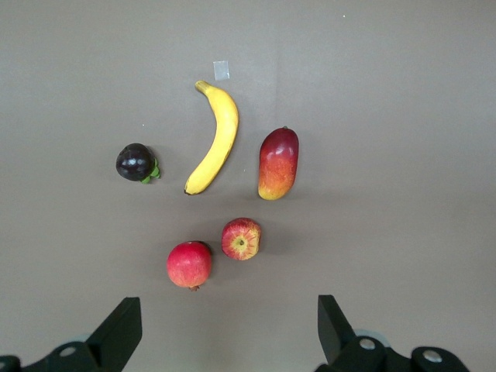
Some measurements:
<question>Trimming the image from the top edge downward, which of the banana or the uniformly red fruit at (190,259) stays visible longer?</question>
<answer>The uniformly red fruit.</answer>
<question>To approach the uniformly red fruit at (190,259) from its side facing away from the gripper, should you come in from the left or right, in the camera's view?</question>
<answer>Left.</answer>
